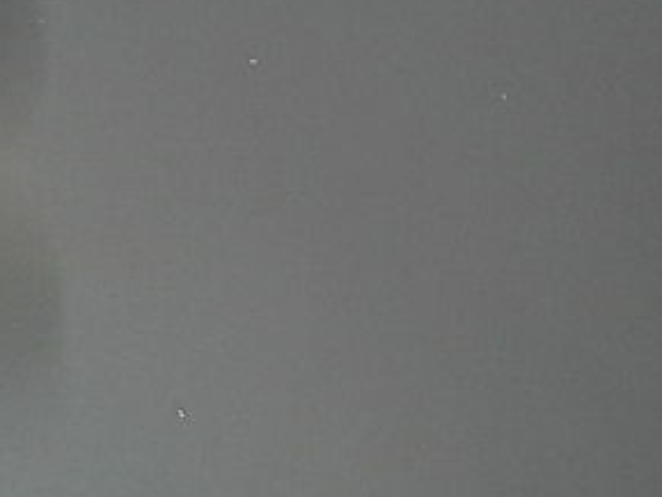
The camera sees pixel (x=610, y=401) at a depth of 38.9 cm.
Seen from the camera, pixel (x=415, y=106) lies at a depth of 38.0 cm.
The scene depth at pixel (x=578, y=383) is 38.8 cm.
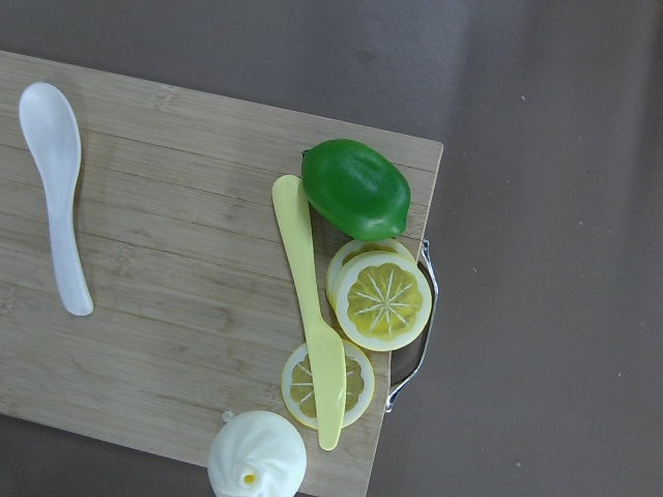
The camera sees pixel (x=75, y=454) at a depth of 32.3 cm.
Seen from the camera, pixel (x=452, y=31) lies at a depth of 32.3 cm.
The scene depth at pixel (x=589, y=329) is 31.3 cm.
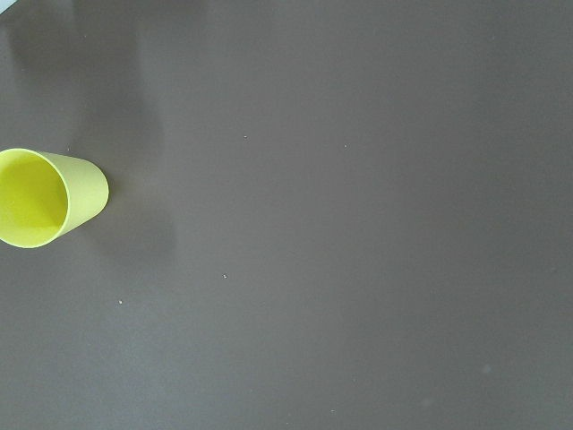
The camera sees pixel (x=370, y=374) at a depth of 39.9 cm.
Seen from the camera, pixel (x=500, y=291) lies at a depth of 37.8 cm.
The scene depth at pixel (x=505, y=42) is 34.3 cm.
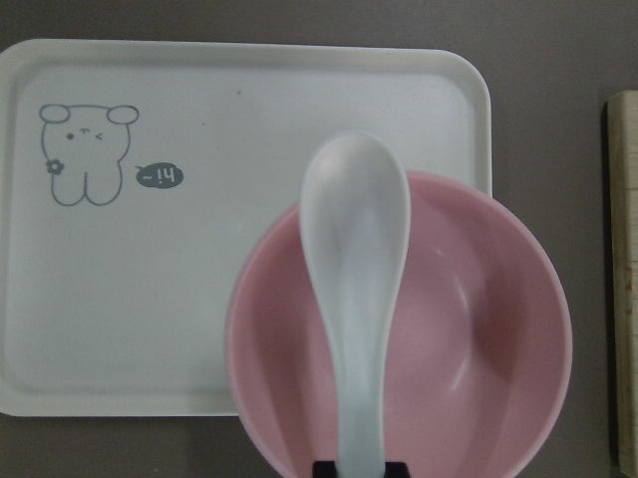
The camera sees pixel (x=422, y=111) at a depth of 29.0 cm.
Seen from the camera, pixel (x=454, y=95) lies at a depth of 29.2 cm.
The scene depth at pixel (x=60, y=170) is 27.6 cm.
